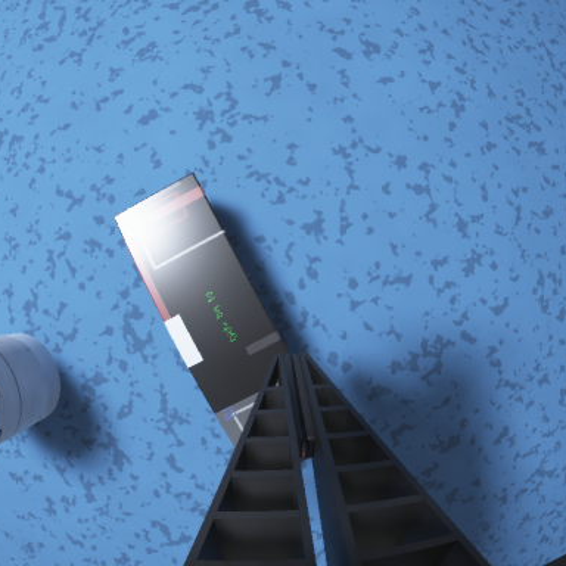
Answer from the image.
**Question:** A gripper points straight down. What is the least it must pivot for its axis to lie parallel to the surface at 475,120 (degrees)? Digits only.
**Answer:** 90

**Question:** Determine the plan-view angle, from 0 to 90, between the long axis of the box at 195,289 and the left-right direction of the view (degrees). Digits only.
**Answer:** 62

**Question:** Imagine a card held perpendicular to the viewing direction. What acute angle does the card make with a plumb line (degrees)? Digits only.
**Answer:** 86

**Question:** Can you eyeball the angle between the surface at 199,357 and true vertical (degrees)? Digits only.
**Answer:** 90

